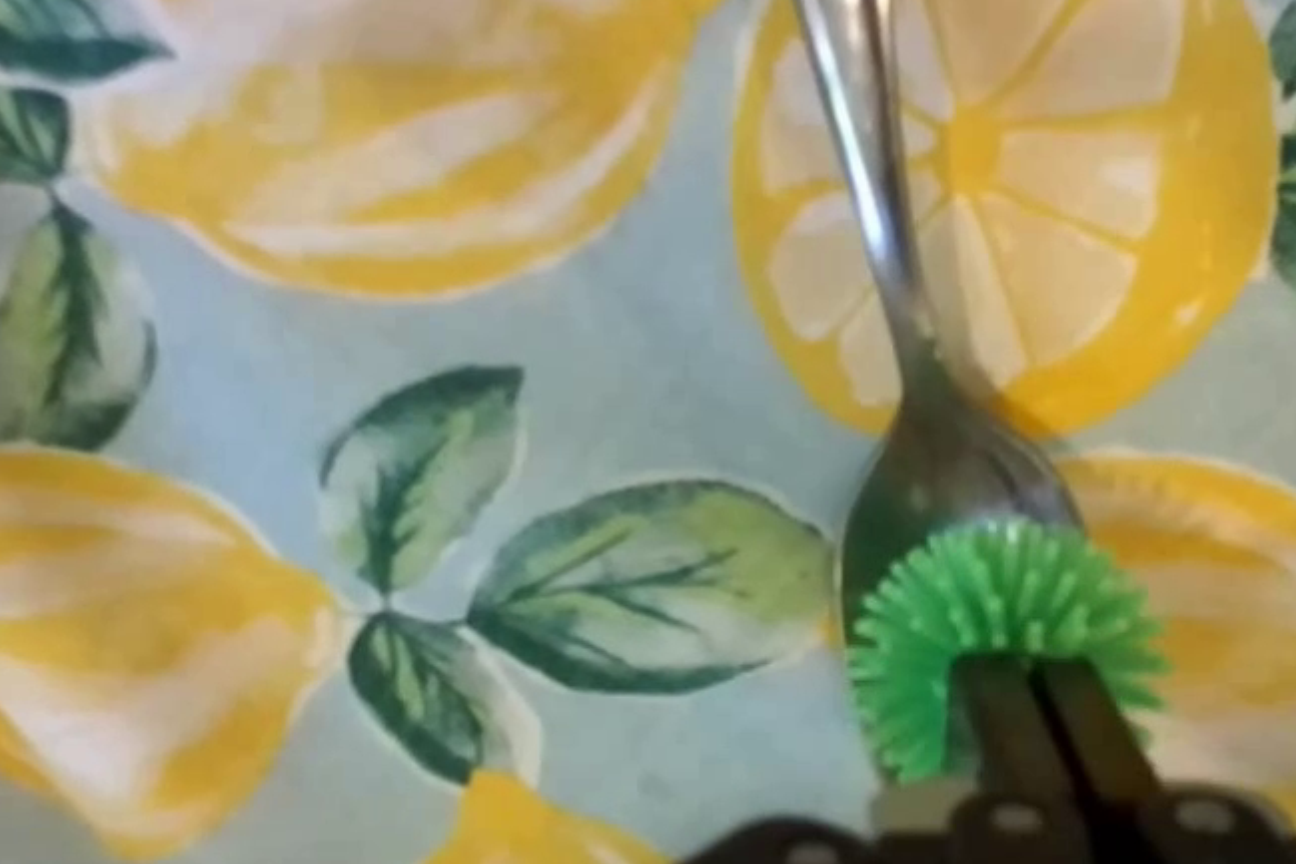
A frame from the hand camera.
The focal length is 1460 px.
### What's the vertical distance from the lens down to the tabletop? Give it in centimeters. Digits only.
20.3

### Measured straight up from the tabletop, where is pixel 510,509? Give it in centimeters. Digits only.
0.0

